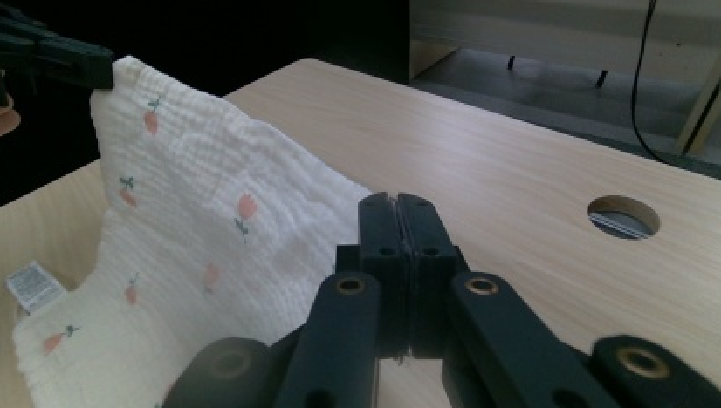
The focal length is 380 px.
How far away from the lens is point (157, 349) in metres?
0.28

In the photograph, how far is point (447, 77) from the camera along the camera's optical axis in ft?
6.24

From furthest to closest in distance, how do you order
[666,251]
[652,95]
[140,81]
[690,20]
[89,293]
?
[652,95]
[690,20]
[89,293]
[666,251]
[140,81]

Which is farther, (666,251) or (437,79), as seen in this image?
(437,79)

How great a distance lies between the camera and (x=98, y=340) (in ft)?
0.96

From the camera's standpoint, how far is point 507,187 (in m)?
0.34

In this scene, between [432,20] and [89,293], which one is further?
[432,20]

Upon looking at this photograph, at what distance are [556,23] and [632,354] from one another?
1506 mm

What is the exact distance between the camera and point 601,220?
30.1cm

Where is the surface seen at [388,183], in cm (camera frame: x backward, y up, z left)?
(-37.6, 2.0, -2.7)

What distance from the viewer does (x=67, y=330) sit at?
0.31 metres

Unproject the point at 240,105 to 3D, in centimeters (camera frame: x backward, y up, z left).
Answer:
(-57.0, 14.9, 18.2)

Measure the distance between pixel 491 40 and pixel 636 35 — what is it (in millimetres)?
482

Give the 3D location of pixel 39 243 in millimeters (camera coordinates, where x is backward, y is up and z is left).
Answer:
(-406, -43, 348)

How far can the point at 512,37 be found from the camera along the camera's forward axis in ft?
4.61

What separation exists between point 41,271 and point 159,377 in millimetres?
215

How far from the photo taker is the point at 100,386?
0.26m

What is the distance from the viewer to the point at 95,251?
37.7cm

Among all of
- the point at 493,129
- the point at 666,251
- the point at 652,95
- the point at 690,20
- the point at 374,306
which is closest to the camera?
the point at 374,306

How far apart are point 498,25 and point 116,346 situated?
1.54 meters

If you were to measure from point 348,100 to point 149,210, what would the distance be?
323 mm

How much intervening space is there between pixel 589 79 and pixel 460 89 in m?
0.55

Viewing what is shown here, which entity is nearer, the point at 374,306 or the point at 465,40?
the point at 374,306
